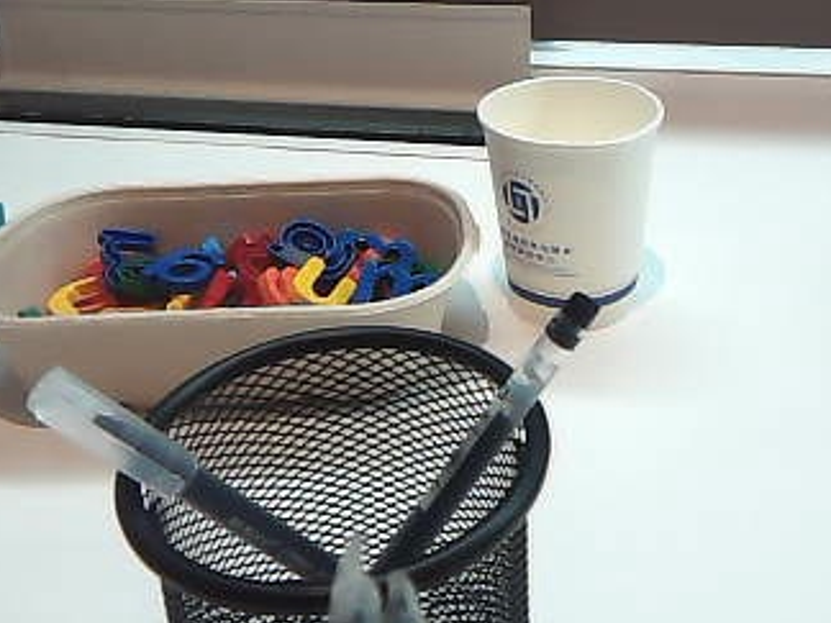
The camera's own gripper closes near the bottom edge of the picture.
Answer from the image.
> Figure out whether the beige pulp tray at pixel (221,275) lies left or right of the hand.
Left, no doubt.
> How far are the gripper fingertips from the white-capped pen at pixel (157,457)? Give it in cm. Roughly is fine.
My estimate: 15 centimeters.
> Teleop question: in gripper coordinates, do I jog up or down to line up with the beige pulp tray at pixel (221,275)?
For pointing at the beige pulp tray at pixel (221,275), the required vertical shift in the end effector's frame is down.
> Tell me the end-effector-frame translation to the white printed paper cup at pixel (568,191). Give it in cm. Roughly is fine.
Shift 3 centimeters to the right, 16 centimeters down and 30 centimeters forward.
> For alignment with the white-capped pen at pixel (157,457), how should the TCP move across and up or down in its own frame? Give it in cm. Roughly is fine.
Aligning the claw with the white-capped pen at pixel (157,457) in the tool frame takes 6 centimeters to the left and 9 centimeters down.
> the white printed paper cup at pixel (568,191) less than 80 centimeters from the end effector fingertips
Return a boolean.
true
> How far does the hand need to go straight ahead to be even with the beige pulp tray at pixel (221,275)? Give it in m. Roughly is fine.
The beige pulp tray at pixel (221,275): 0.30 meters.
